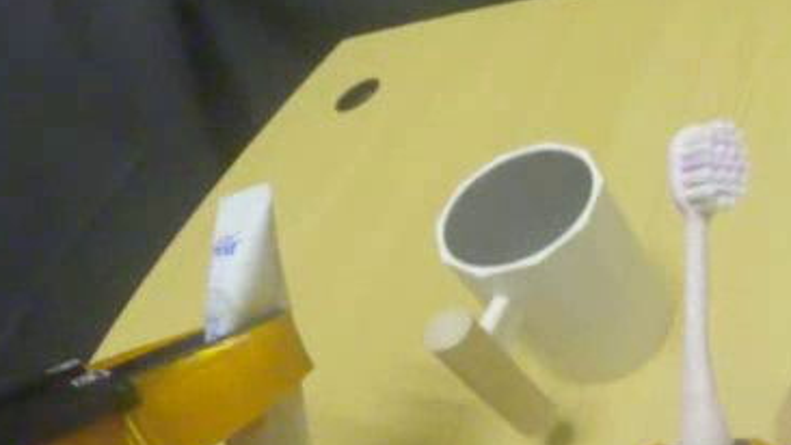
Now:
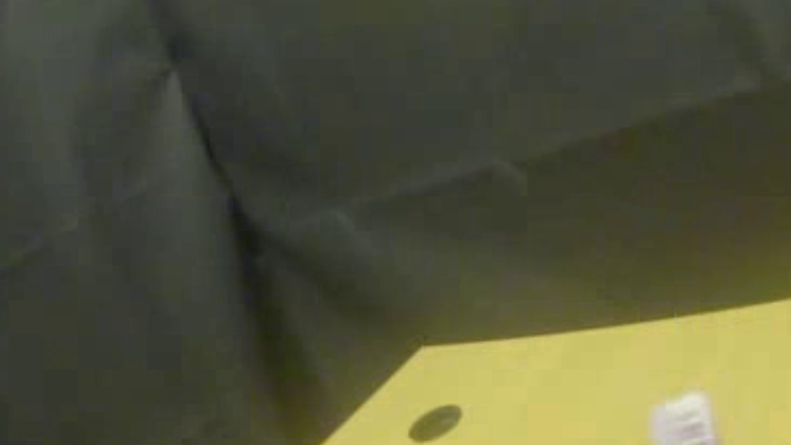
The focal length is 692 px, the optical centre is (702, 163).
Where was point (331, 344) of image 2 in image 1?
[256, 50]
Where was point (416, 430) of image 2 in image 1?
[341, 103]
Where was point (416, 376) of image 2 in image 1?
[337, 64]
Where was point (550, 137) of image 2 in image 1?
out of view
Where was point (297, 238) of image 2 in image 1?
out of view
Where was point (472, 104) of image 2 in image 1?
out of view
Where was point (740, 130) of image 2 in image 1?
out of view
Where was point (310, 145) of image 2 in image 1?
out of view
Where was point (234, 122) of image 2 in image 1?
out of view
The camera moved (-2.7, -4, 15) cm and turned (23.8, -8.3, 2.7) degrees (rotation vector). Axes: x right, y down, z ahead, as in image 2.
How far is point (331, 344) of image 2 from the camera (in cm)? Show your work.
In image 1: (256, 50)
Lens distortion: too large to triangulate
Estimated depth ≈ 99.5 cm
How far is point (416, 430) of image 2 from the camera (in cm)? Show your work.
In image 1: (341, 103)
Lens distortion: too large to triangulate
Estimated depth ≈ 51.3 cm
